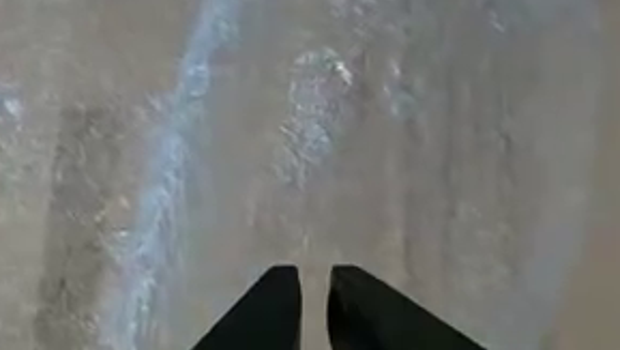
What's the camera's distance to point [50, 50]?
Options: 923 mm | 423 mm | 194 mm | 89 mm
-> 194 mm
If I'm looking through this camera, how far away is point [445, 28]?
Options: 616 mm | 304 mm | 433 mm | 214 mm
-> 214 mm
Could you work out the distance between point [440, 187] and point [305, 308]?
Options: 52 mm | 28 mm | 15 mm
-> 52 mm
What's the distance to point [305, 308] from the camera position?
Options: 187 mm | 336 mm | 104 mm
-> 187 mm
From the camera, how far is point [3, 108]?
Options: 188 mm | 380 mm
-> 188 mm
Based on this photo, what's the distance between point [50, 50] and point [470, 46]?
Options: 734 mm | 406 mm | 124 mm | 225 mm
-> 124 mm
